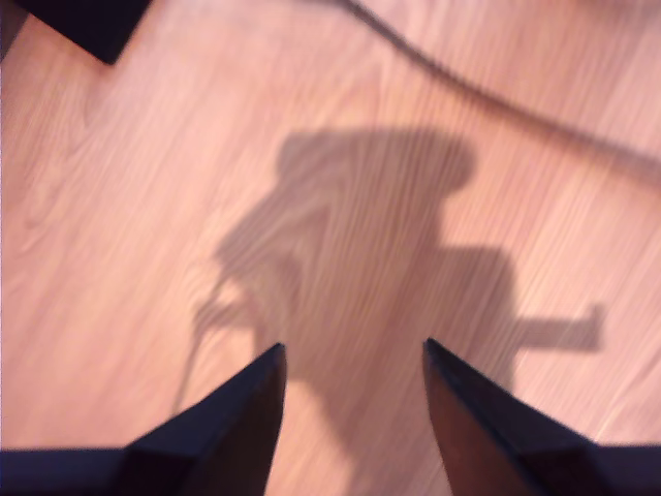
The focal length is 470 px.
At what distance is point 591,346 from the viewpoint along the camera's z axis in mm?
211

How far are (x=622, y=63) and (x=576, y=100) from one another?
28mm

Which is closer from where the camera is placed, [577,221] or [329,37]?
[577,221]

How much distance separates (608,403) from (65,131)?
1.087ft

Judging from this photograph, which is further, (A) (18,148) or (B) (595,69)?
(A) (18,148)

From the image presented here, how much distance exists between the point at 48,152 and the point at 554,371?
1.018 ft

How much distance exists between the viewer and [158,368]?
248 mm

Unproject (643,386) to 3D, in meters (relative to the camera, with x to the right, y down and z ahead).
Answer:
(0.131, 0.056, 0.204)

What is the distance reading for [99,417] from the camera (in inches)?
9.76

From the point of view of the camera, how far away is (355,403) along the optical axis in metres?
0.225

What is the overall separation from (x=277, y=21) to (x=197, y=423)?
25.2cm

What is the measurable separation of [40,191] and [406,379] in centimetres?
24.3

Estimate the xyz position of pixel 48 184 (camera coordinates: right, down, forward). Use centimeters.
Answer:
(-17.9, -4.5, 28.5)

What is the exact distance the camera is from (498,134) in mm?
236

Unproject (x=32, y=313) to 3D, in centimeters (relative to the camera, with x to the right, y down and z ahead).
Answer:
(-17.7, 3.2, 26.9)

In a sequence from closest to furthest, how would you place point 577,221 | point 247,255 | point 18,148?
point 577,221
point 247,255
point 18,148

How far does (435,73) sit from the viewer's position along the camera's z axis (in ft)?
0.814

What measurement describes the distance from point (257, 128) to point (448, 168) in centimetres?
10.9

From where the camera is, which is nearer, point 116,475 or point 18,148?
point 116,475

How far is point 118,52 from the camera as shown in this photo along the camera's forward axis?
0.287m

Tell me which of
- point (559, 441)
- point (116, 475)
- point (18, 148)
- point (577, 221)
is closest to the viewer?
point (116, 475)

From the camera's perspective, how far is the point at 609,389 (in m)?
0.206

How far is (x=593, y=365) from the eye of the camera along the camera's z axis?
0.686ft
